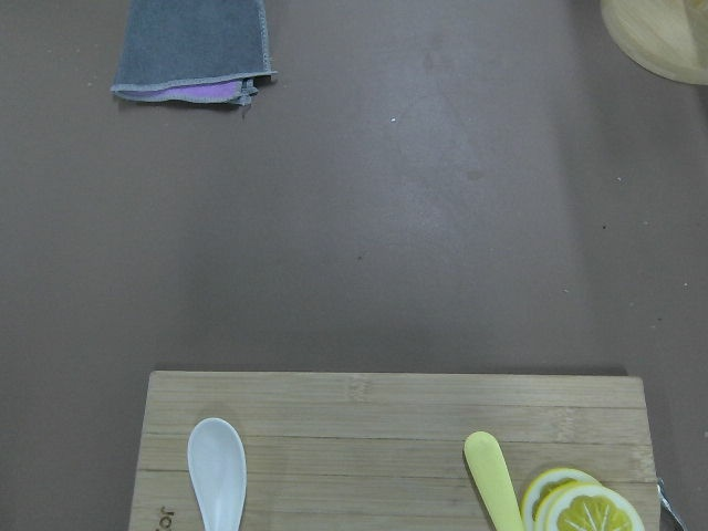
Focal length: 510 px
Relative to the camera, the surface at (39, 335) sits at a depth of 0.379 m.
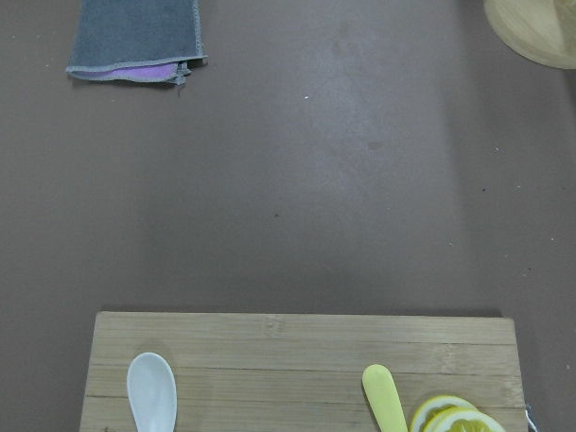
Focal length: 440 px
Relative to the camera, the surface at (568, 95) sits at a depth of 0.414 m.
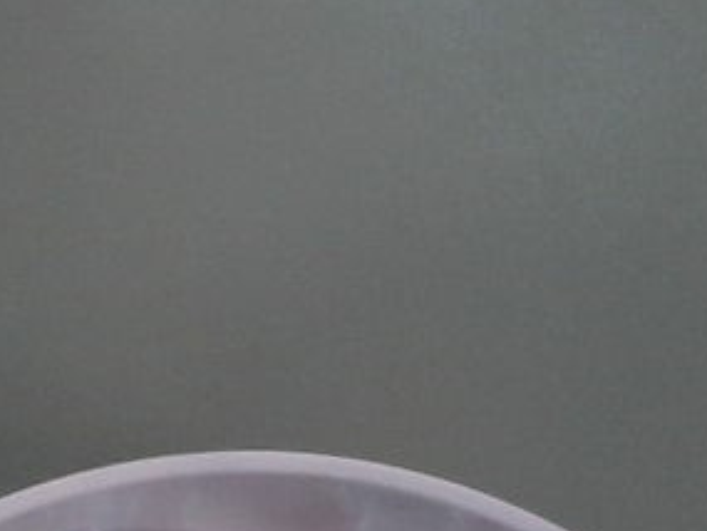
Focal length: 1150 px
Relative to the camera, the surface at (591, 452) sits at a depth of 0.289 m.
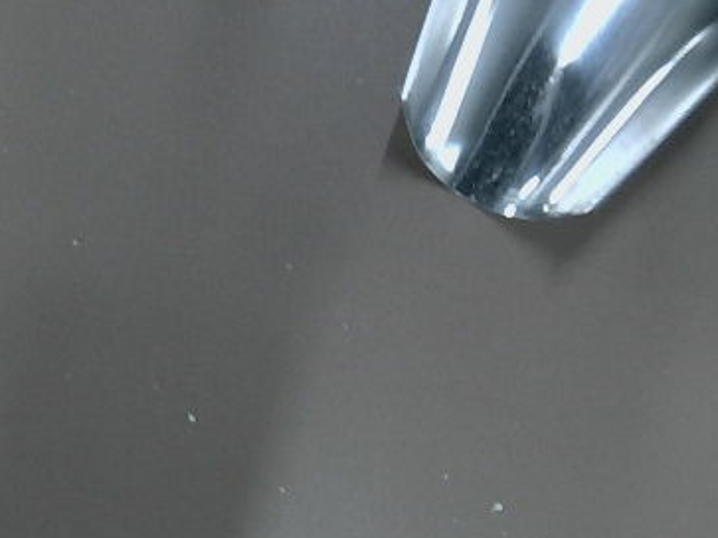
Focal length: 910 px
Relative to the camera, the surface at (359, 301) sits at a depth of 0.296 m.
